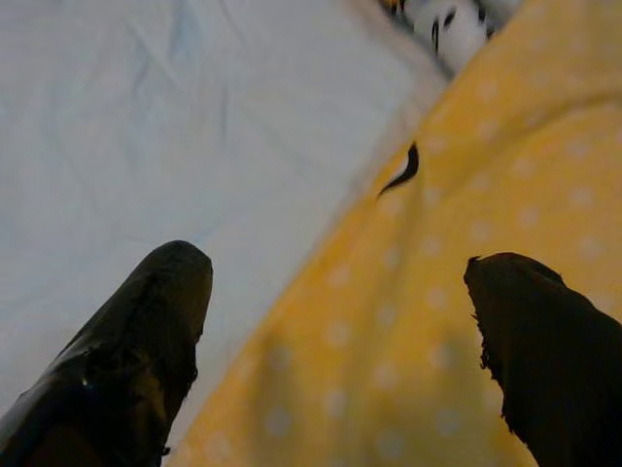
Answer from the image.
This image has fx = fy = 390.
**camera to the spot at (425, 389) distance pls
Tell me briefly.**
Roughly 16.7 cm from the viewpoint.

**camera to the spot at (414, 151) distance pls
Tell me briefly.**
Roughly 20.8 cm from the viewpoint.

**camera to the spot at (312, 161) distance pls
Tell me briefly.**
Roughly 25.1 cm from the viewpoint.

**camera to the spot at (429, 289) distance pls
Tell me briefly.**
Roughly 18.1 cm from the viewpoint.

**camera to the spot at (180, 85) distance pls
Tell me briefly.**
Roughly 28.1 cm from the viewpoint.

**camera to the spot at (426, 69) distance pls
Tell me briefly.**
Roughly 28.6 cm from the viewpoint.

